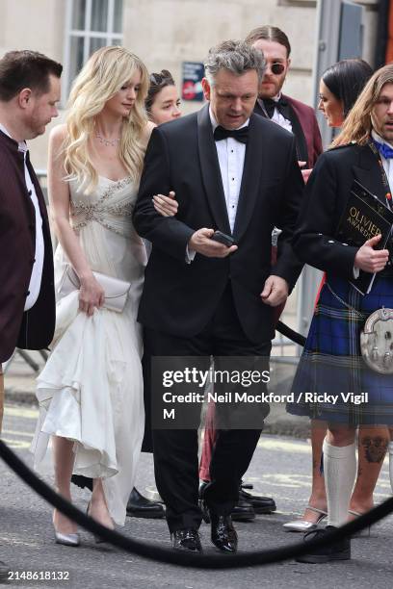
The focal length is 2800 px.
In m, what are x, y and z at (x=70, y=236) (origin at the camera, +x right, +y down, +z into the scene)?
(-0.49, -0.23, 10.96)

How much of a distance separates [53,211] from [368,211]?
144cm

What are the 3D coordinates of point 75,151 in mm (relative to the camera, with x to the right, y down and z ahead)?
(-470, -556, 10875)

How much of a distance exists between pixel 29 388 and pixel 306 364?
1005 centimetres

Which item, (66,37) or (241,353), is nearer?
(241,353)

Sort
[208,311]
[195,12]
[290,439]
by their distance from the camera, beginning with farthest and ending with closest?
[195,12], [290,439], [208,311]

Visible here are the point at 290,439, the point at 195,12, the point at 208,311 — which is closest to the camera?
the point at 208,311

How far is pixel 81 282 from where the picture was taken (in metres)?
11.0

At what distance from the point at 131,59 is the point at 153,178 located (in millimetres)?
569

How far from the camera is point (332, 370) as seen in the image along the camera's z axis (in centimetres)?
1073

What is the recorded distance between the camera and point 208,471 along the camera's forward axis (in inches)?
493

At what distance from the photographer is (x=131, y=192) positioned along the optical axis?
11.0 meters

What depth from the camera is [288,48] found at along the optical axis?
12945mm

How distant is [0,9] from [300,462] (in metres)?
15.4

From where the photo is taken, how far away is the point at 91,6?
31.8 meters

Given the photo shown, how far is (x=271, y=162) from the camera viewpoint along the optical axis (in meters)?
10.7

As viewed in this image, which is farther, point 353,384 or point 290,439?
point 290,439

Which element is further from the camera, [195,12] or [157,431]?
[195,12]

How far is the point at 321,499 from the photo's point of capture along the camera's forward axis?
1202cm

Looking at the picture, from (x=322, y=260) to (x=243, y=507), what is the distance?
2.32 meters

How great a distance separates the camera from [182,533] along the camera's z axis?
1055cm

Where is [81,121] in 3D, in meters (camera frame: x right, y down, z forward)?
(-0.45, -0.67, 10.91)

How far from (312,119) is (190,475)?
275 cm
